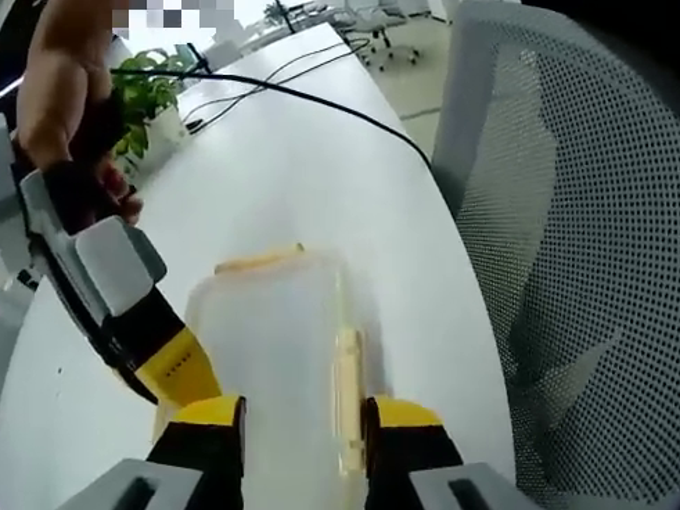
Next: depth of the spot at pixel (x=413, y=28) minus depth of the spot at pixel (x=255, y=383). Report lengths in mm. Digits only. 3004
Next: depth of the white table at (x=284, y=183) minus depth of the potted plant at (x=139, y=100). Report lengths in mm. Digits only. -147
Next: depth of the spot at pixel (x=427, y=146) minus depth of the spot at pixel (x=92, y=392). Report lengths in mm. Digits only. 1275
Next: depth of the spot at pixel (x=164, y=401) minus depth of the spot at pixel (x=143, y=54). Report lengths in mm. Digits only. -369
